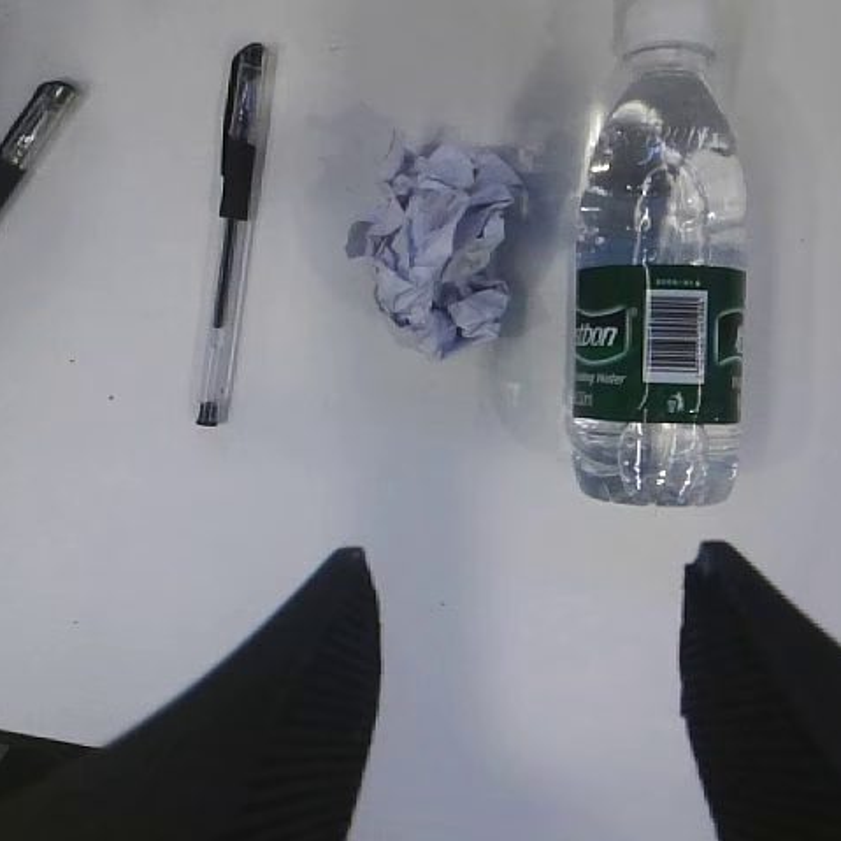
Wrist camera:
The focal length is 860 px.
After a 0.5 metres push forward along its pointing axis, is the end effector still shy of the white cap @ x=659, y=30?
no

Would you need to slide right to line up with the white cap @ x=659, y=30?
yes

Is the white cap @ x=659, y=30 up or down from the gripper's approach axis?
up

